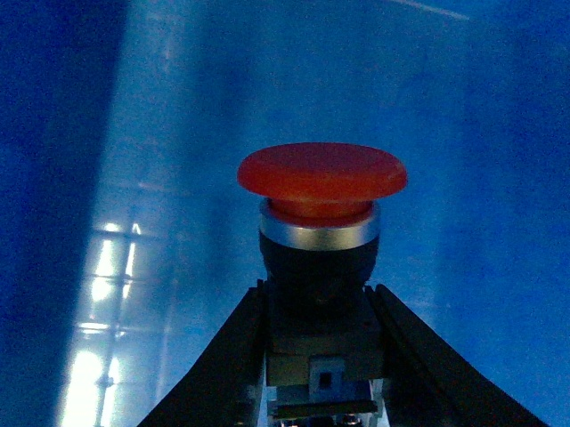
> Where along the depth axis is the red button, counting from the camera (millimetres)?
70
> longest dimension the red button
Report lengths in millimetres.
37
